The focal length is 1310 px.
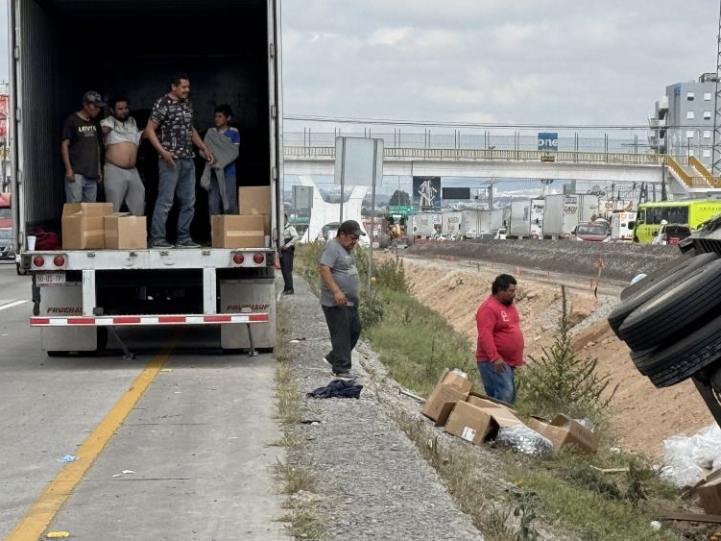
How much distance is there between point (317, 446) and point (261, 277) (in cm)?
590

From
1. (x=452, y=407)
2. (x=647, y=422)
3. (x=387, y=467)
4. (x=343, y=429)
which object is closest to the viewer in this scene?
(x=387, y=467)

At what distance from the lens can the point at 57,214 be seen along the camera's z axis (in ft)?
51.9

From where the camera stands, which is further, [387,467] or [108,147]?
[108,147]

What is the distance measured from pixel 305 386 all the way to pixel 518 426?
222 cm

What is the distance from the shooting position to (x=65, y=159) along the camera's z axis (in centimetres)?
1513

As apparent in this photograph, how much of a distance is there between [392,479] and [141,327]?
11.5 m

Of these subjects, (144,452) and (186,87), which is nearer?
(144,452)

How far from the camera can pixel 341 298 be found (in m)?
12.7

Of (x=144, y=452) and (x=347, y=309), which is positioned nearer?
(x=144, y=452)

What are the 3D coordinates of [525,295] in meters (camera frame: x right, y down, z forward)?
(4.47, 0.68, 35.44)

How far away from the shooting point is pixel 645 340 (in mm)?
7607

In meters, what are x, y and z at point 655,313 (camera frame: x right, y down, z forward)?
(1.70, 0.25, 7.52)

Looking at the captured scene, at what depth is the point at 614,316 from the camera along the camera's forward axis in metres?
8.38

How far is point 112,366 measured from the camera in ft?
47.3

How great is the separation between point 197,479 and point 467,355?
12513 mm

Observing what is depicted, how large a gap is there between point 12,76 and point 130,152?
1.79 m

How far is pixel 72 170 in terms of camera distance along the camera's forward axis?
15.3 meters

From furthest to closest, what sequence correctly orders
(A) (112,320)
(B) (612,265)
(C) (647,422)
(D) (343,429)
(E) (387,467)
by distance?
(B) (612,265)
(C) (647,422)
(A) (112,320)
(D) (343,429)
(E) (387,467)

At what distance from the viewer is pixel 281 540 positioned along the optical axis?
6.52 meters

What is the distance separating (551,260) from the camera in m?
54.7

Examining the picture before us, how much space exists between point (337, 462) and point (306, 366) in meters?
5.83

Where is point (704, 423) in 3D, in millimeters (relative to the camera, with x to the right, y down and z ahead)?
(4061, 1804, 15402)
